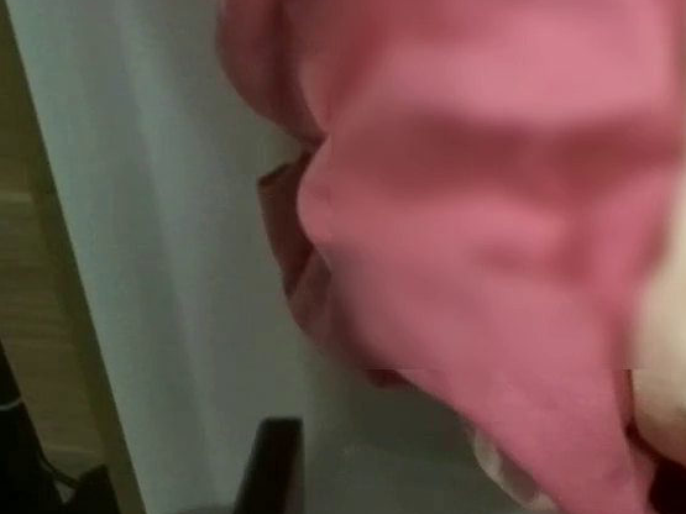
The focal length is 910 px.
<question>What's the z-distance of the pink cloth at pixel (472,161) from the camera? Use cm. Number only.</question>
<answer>21.1</answer>
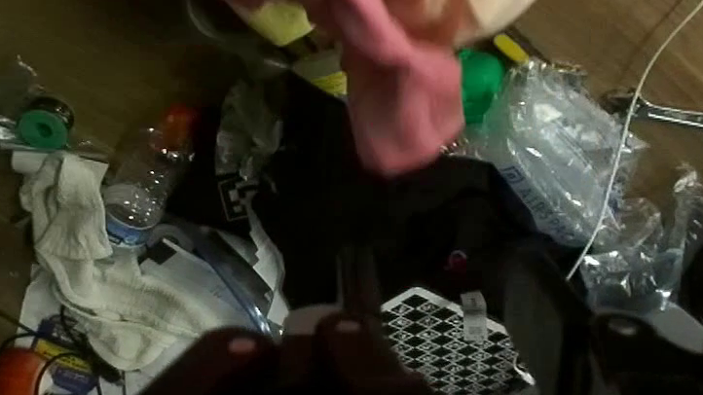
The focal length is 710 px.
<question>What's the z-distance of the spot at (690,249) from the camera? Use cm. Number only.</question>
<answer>73.1</answer>
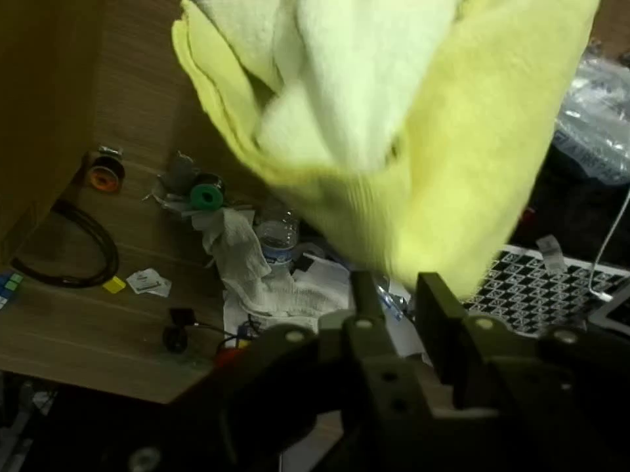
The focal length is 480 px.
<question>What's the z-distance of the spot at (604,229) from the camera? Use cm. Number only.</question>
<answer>57.8</answer>
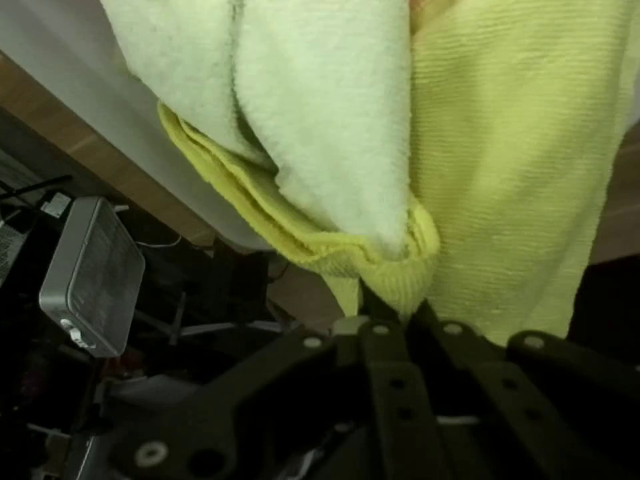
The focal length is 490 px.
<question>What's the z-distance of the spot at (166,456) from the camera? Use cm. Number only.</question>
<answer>8.3</answer>
